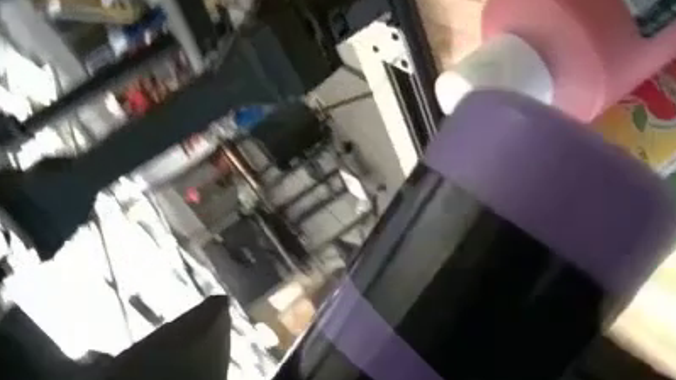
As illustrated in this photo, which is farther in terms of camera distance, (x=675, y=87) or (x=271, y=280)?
(x=271, y=280)

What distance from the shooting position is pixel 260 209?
4.638 metres

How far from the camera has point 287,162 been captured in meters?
4.683

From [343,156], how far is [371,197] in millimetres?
416

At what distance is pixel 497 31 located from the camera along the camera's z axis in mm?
169

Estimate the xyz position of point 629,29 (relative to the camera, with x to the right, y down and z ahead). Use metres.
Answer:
(0.078, -0.043, 0.154)

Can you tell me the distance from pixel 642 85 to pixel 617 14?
0.175 feet

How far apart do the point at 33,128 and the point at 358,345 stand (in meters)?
1.042

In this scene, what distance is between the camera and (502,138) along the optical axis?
73mm

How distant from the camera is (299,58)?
0.472 meters

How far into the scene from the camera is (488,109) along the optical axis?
0.249 ft

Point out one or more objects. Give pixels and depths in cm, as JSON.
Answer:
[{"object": "pink-red bottle", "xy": [610, 0], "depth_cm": 15.3}, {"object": "purple paint bottle", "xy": [475, 323], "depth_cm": 7.3}]

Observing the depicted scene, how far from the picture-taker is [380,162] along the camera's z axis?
4.068 metres

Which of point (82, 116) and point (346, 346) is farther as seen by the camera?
point (82, 116)

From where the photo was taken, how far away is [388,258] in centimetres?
7.9

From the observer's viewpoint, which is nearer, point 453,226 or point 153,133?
point 453,226

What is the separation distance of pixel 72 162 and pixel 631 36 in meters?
0.444

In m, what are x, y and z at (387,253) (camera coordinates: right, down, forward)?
(0.007, 0.009, 0.080)
